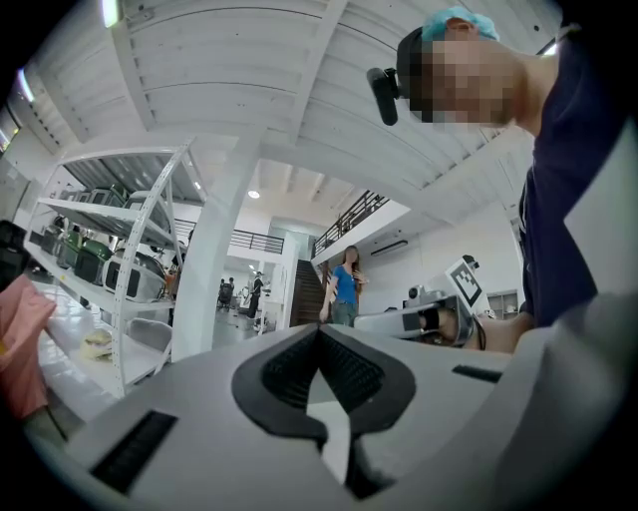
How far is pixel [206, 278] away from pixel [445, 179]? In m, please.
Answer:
Roughly 2.954 m.
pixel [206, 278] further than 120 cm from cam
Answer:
No.
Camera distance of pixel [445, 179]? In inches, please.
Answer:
Roughly 65.7 in.
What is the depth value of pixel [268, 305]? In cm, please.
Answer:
Roughly 334.4 cm.
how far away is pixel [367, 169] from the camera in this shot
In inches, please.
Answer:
Roughly 67.6 in.
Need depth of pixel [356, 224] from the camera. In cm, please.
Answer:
Roughly 425.0 cm.
